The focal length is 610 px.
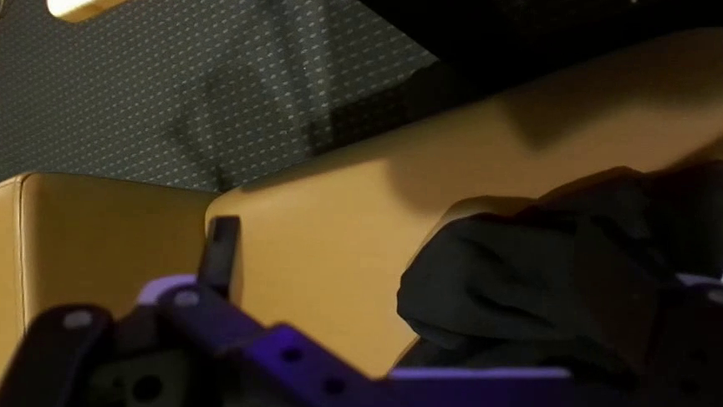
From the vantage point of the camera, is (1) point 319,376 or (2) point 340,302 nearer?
(1) point 319,376

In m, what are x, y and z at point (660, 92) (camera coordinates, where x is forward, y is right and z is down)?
(0.535, 0.246, -0.093)

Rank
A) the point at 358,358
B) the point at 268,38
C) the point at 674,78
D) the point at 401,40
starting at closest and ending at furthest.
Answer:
the point at 674,78
the point at 358,358
the point at 401,40
the point at 268,38

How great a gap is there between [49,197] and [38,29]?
1.415 metres

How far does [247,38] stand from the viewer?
1333mm

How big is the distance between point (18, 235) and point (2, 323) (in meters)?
0.082

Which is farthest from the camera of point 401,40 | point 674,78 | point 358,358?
point 401,40

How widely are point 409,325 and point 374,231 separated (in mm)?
100

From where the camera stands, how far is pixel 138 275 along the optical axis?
652mm

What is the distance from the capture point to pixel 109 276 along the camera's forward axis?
0.617m

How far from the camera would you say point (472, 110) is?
62.1 centimetres

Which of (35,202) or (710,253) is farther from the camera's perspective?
(35,202)

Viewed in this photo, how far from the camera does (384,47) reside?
3.846 ft

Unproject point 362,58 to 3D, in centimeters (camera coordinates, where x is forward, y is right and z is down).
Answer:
(119.1, 0.0, -28.2)

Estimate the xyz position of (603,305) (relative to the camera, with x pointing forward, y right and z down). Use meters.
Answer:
(0.154, 0.057, 0.024)

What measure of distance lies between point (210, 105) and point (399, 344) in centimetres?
93.7

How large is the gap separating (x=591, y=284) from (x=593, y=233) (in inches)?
0.50

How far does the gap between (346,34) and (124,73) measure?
66.0 cm

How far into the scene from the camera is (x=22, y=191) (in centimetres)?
55.9

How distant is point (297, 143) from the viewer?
1.247 m

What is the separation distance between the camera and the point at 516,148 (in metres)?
0.572

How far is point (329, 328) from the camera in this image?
645 mm

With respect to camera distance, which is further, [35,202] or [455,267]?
[35,202]
